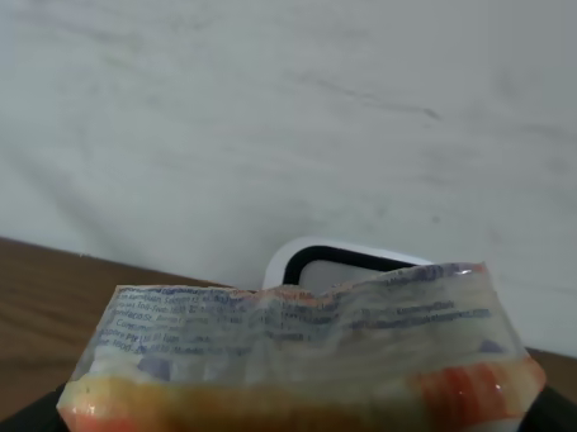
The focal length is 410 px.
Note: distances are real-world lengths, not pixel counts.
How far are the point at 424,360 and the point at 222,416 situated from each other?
0.104 ft

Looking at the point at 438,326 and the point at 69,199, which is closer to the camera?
the point at 438,326

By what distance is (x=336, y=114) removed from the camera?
0.614 ft

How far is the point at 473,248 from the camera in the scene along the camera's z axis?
0.730 feet

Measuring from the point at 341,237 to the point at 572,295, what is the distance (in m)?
0.141

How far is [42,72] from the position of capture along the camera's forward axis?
0.643 ft

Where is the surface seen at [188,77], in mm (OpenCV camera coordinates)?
(-45, -62, 187)

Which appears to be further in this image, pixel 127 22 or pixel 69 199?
pixel 69 199

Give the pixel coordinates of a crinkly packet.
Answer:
(299, 359)

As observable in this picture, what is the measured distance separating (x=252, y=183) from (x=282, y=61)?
0.213 ft

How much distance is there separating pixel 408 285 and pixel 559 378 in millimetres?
248

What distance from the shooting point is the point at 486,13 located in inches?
6.09

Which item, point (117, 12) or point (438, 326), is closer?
point (438, 326)

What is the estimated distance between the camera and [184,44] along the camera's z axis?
178 mm

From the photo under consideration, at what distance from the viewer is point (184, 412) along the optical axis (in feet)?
0.199

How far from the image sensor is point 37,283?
0.248 metres

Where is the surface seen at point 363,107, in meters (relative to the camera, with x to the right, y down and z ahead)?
(0.034, -0.049, 0.183)

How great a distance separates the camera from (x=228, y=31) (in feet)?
0.565
